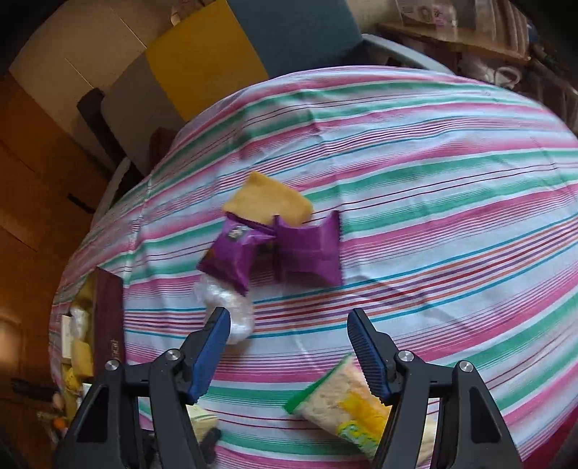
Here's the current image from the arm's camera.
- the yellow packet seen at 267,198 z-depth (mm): 206
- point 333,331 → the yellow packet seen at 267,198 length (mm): 131
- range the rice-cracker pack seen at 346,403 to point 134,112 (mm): 1125
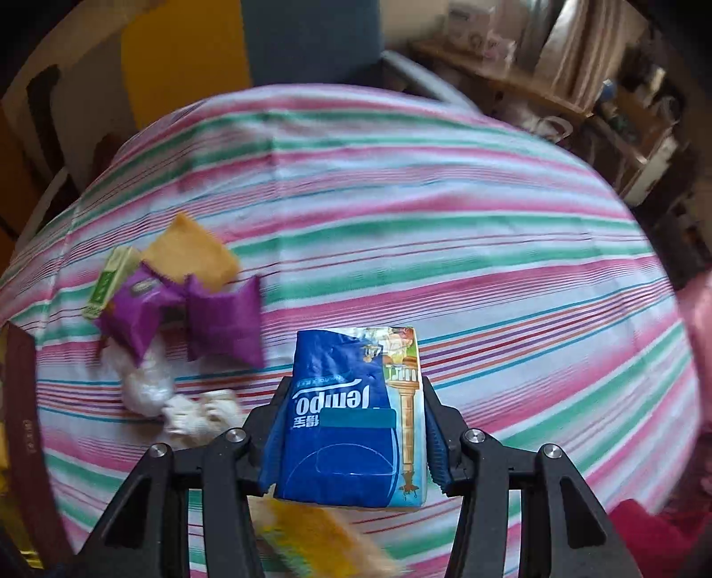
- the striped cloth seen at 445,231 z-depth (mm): 211
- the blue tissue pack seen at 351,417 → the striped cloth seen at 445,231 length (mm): 177
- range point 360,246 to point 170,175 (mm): 255
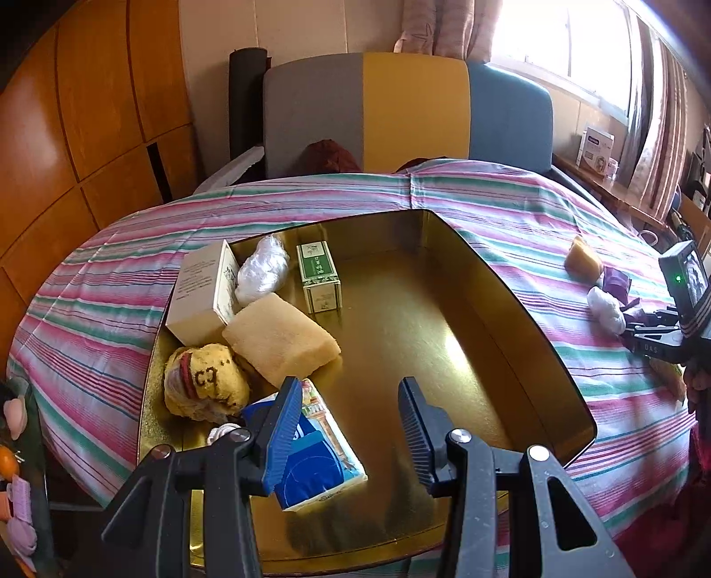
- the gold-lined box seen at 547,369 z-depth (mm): 152
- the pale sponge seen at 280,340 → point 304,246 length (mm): 116
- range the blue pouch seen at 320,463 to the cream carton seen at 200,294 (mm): 158
